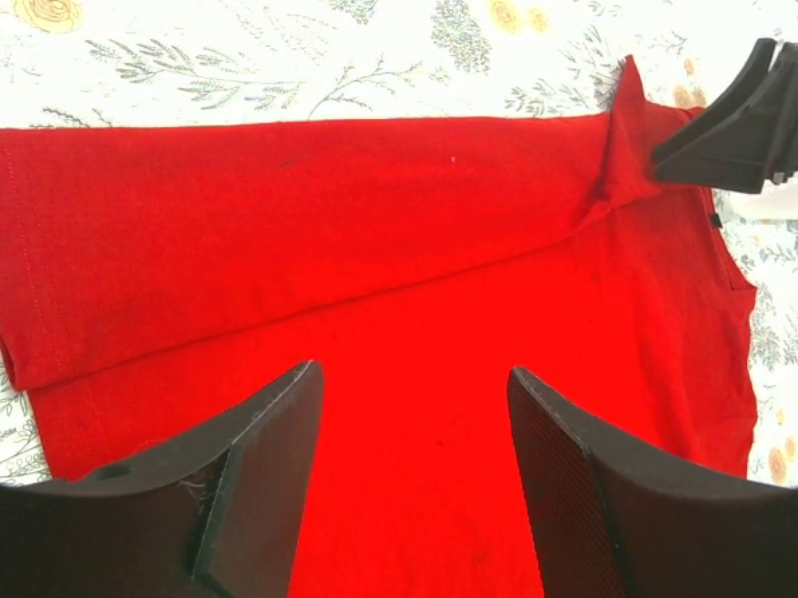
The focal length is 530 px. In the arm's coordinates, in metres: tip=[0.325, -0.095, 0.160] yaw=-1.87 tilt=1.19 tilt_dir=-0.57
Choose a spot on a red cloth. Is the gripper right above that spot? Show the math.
Red cloth: pixel (421, 256)
Where the gripper would land: (256, 399)
Offset right in the picture ≈ 0.096 m
Offset up in the picture ≈ 0.093 m
Picture right, in the arm's axes = (cos(yaw), sin(yaw)) = (cos(-1.87), sin(-1.87)) = (-0.295, -0.956)
Picture up, in the arm's axes = (-sin(yaw), cos(yaw)) = (0.956, -0.295)
Move = offset right · picture right + offset up · picture up = 0.096 · (-0.295, -0.956) + 0.093 · (0.956, -0.295) = (0.061, -0.119) m
New position = tip + move = (0.325, -0.095) + (0.061, -0.119) = (0.386, -0.214) m
Length of the move = √(0.061² + (-0.119)²) = 0.134 m
Lined up (within 0.02 m)? 0.134 ≥ 0.02, so no
